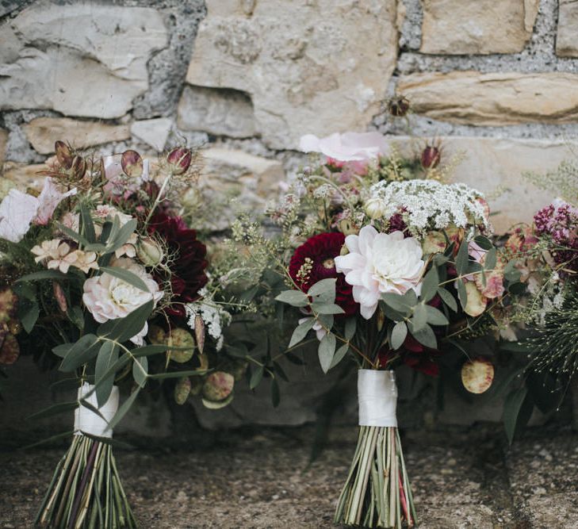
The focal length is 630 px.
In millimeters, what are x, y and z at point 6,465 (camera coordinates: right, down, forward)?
(-608, 434, 1358)

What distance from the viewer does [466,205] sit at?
1151 millimetres

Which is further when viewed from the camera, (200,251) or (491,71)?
(491,71)

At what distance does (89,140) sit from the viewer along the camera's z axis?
1.50m

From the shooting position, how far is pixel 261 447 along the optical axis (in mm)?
1483

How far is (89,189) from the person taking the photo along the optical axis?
3.84ft

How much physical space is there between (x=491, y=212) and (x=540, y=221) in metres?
0.21

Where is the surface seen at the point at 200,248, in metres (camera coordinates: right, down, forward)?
(-0.16, -0.03, 1.18)

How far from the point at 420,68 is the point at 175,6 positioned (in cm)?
60

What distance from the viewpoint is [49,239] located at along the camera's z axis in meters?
1.14

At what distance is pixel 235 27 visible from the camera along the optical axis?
1.49m

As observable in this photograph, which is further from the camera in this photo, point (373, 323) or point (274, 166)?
point (274, 166)

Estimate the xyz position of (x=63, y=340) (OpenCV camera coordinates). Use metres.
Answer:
(-0.44, 0.15, 1.22)

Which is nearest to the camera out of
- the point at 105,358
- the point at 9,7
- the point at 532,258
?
the point at 105,358

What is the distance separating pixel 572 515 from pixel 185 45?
1.29 m

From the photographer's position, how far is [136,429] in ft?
4.78

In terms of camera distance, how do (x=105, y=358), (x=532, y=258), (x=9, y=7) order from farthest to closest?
(x=9, y=7) > (x=532, y=258) > (x=105, y=358)

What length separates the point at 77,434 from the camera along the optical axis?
3.73ft

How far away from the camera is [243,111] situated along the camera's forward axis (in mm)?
1541

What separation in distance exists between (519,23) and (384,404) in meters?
0.92

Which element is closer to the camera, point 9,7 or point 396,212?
point 396,212

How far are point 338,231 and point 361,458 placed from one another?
1.46ft

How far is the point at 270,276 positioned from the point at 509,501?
2.08 feet
